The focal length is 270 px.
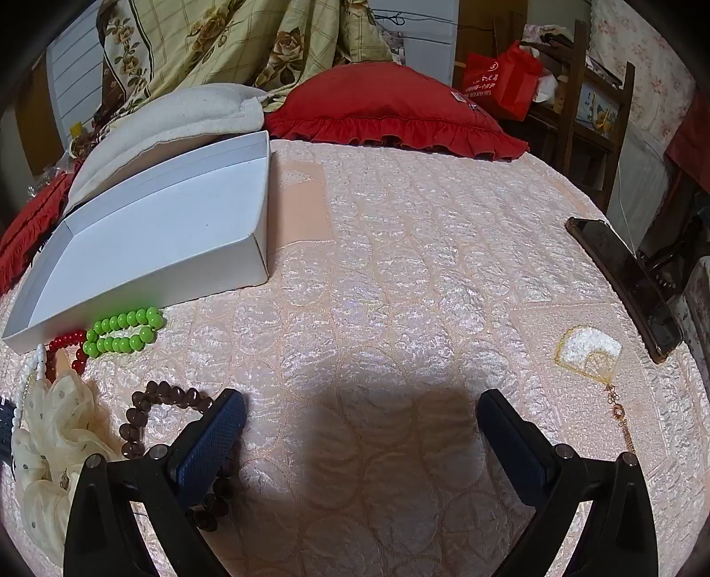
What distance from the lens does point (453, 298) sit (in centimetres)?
14.6

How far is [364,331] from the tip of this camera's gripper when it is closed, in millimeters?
29

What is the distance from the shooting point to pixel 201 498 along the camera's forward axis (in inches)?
2.38

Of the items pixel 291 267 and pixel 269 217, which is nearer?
pixel 291 267

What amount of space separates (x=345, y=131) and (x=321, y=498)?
359 mm

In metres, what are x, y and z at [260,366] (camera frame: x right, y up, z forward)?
(-0.046, -0.024, 0.122)

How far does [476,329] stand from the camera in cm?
13.4

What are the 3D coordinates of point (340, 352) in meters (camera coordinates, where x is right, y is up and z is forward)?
(-0.008, -0.017, 0.127)

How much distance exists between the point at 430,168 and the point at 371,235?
0.458 ft

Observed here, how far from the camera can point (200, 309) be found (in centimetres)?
14.2

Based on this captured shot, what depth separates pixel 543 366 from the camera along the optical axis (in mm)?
120

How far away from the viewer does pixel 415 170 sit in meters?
0.24

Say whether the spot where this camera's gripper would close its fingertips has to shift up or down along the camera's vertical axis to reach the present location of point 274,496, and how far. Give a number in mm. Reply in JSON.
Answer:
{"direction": "down", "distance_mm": 36}

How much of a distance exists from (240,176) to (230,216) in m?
0.08

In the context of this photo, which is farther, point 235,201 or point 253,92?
point 253,92

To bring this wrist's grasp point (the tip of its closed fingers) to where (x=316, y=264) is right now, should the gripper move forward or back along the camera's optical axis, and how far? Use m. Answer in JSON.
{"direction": "forward", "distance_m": 0.031}

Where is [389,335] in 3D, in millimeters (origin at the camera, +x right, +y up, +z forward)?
(15, -10, 132)

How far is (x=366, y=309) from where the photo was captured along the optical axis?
14.1cm

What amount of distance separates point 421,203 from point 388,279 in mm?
94

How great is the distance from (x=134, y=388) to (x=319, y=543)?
124 mm

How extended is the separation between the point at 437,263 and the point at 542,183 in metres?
0.24

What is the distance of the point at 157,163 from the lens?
29.7 centimetres

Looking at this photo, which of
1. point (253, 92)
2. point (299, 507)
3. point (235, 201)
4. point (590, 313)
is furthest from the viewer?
point (253, 92)

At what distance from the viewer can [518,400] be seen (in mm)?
110

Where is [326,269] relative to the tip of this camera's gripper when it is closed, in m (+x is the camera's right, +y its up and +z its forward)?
(-0.019, 0.063, 0.029)

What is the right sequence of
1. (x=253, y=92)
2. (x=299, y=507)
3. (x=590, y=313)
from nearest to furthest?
(x=299, y=507)
(x=590, y=313)
(x=253, y=92)
